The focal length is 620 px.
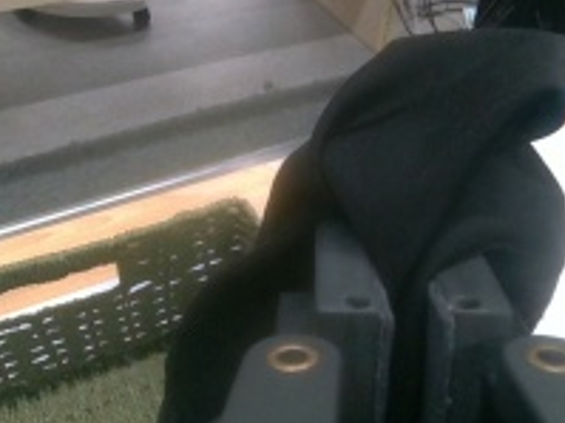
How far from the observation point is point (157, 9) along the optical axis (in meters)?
2.060

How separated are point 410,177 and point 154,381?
1.216 feet

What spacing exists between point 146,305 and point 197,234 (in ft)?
0.213

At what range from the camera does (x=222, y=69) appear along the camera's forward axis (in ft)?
6.016

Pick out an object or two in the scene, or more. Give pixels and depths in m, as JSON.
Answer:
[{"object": "cloth", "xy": [447, 154], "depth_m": 0.093}]

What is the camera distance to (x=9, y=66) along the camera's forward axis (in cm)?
178.1

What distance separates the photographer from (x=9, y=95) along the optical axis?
1.689 meters

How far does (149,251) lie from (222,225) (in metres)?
0.050

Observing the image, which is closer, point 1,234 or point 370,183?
point 370,183

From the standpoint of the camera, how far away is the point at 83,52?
1861 millimetres

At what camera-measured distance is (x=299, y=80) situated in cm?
181.9

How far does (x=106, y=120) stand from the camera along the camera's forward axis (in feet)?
5.362

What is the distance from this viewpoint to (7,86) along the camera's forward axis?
1.716 m

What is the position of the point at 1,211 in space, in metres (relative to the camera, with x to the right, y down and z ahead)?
(-0.614, 0.001, 1.393)

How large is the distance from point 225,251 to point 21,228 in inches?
42.16

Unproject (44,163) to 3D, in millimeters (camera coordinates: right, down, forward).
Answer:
(-564, -114, 1507)

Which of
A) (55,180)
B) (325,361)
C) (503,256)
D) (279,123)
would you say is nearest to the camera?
(325,361)

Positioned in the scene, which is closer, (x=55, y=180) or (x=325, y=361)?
(x=325, y=361)
